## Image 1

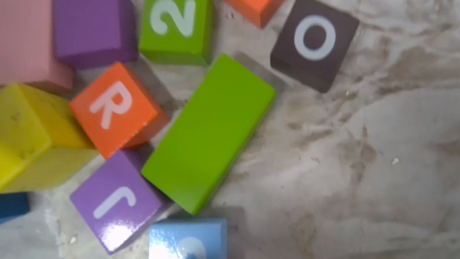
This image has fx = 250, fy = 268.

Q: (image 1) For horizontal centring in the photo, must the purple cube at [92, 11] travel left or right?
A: Right.
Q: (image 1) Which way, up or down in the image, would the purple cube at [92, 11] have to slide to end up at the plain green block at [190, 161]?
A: Down.
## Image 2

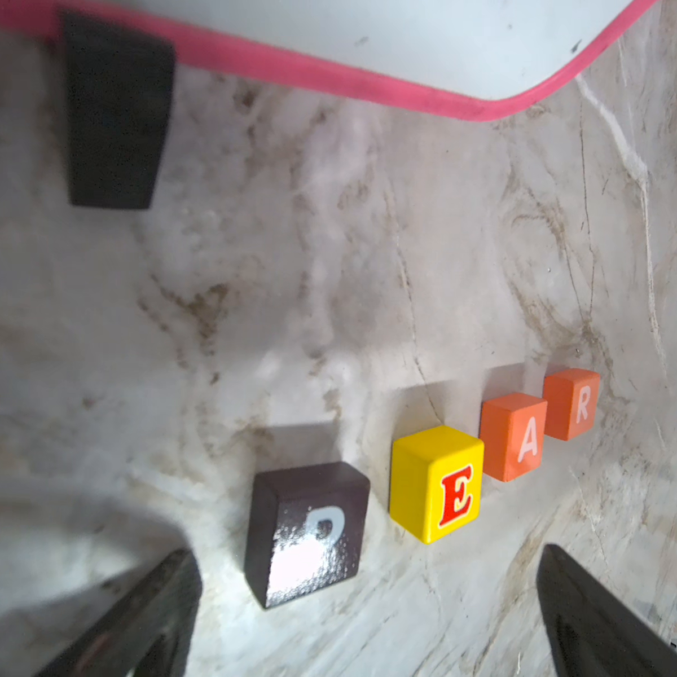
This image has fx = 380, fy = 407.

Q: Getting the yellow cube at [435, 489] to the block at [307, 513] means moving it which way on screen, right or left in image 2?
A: Left.
